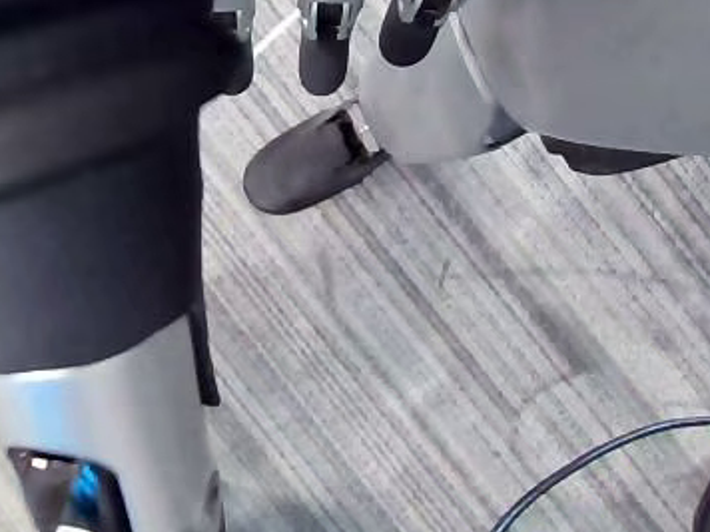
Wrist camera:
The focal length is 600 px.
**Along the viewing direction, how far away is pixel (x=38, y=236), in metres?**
0.045 m

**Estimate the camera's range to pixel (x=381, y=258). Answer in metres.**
0.541 m

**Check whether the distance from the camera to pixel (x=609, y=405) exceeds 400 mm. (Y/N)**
Y

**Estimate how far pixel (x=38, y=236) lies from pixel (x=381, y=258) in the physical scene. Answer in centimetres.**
49.7 cm

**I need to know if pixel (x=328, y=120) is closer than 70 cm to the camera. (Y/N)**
Y

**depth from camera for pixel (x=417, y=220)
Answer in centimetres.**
53.7 cm

